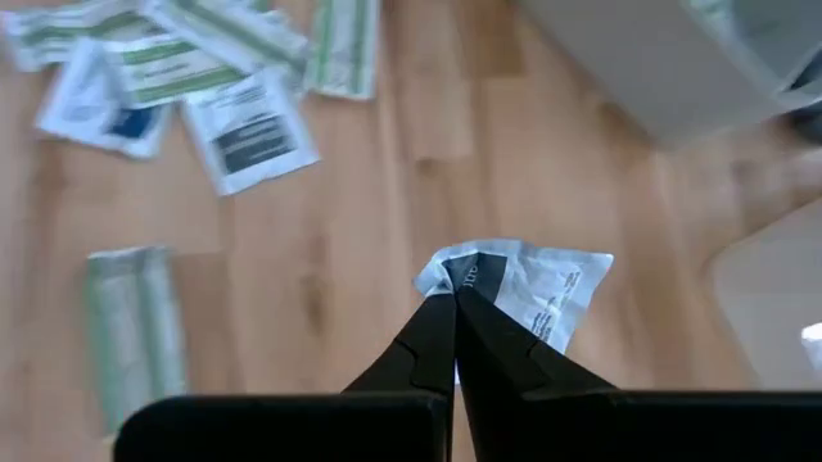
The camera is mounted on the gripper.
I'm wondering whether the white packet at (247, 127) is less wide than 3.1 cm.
No.
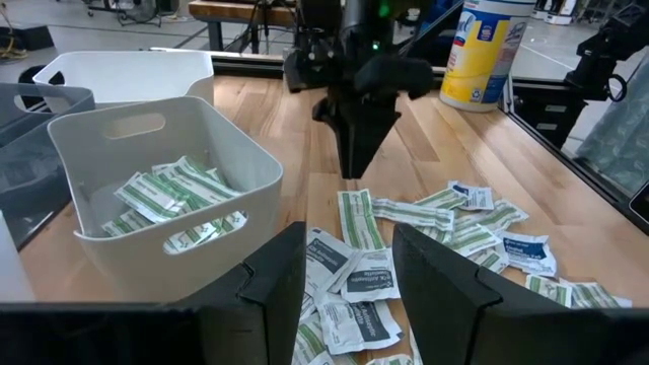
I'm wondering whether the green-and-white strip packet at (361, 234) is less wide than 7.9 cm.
Yes.
